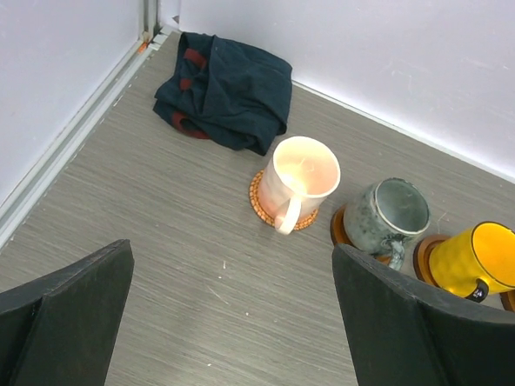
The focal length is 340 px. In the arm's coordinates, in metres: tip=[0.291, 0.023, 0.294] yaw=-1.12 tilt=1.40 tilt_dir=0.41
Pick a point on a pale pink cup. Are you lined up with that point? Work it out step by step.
Pale pink cup: pixel (303, 171)
Spot straight below the gripper: (176, 341)
Gap right in the image ≈ 0.151 m
Gap up in the image ≈ 0.226 m
Image right, in the arm's axes = (cos(yaw), sin(yaw)) = (cos(-1.12), sin(-1.12)) = (0.436, -0.900)
Image up, in the arm's axes = (-sin(yaw), cos(yaw)) = (0.900, 0.436)
Move = gap right × image right + gap up × image up = 0.151 × (0.436, -0.900) + 0.226 × (0.900, 0.436) = (0.269, -0.037) m
New position = tip + move = (0.291, 0.023) + (0.269, -0.037) = (0.560, -0.014) m
Length of the move = √(0.269² + (-0.037)²) = 0.272 m
Lined up (within 0.02 m)? 0.272 ≥ 0.02, so no
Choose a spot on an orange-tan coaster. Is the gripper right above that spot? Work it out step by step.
Orange-tan coaster: pixel (252, 191)
Spot straight below the gripper: (176, 341)
Gap right in the image ≈ 0.089 m
Gap up in the image ≈ 0.206 m
Image right, in the arm's axes = (cos(yaw), sin(yaw)) = (cos(-1.12), sin(-1.12)) = (0.436, -0.900)
Image up, in the arm's axes = (-sin(yaw), cos(yaw)) = (0.900, 0.436)
Move = gap right × image right + gap up × image up = 0.089 × (0.436, -0.900) + 0.206 × (0.900, 0.436) = (0.224, 0.010) m
New position = tip + move = (0.291, 0.023) + (0.224, 0.010) = (0.515, 0.033) m
Length of the move = √(0.224² + 0.010²) = 0.224 m
Lined up (within 0.02 m)? 0.224 ≥ 0.02, so no
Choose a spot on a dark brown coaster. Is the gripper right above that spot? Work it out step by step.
Dark brown coaster: pixel (421, 256)
Spot straight below the gripper: (176, 341)
Gap right in the image ≈ 0.342 m
Gap up in the image ≈ 0.129 m
Image right, in the arm's axes = (cos(yaw), sin(yaw)) = (cos(-1.12), sin(-1.12)) = (0.436, -0.900)
Image up, in the arm's axes = (-sin(yaw), cos(yaw)) = (0.900, 0.436)
Move = gap right × image right + gap up × image up = 0.342 × (0.436, -0.900) + 0.129 × (0.900, 0.436) = (0.265, -0.252) m
New position = tip + move = (0.291, 0.023) + (0.265, -0.252) = (0.556, -0.229) m
Length of the move = √(0.265² + (-0.252)²) = 0.366 m
Lined up (within 0.02 m)? 0.366 ≥ 0.02, so no
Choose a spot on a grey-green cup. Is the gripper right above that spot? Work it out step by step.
Grey-green cup: pixel (388, 216)
Spot straight below the gripper: (176, 341)
Gap right in the image ≈ 0.251 m
Gap up in the image ≈ 0.152 m
Image right, in the arm's axes = (cos(yaw), sin(yaw)) = (cos(-1.12), sin(-1.12)) = (0.436, -0.900)
Image up, in the arm's axes = (-sin(yaw), cos(yaw)) = (0.900, 0.436)
Move = gap right × image right + gap up × image up = 0.251 × (0.436, -0.900) + 0.152 × (0.900, 0.436) = (0.246, -0.160) m
New position = tip + move = (0.291, 0.023) + (0.246, -0.160) = (0.537, -0.137) m
Length of the move = √(0.246² + (-0.160)²) = 0.293 m
Lined up (within 0.02 m)? 0.293 ≥ 0.02, so no
